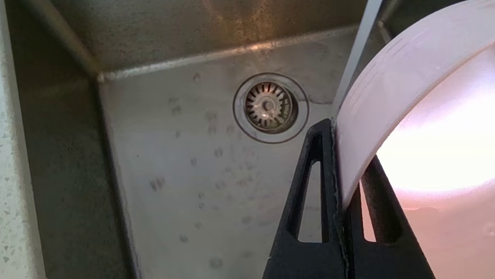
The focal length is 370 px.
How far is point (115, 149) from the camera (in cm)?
51.8
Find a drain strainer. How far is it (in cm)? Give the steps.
Position in the image: (270, 108)
Edge pixels: (233, 108), (307, 108)
Span in the image = 307 - 233 = 74 px
Real span ≈ 11.6 cm
Depth = focal length * real span / span in the image = 370 * 11.6 / 74 = 58.0 cm
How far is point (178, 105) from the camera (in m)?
0.551
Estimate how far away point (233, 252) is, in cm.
49.2
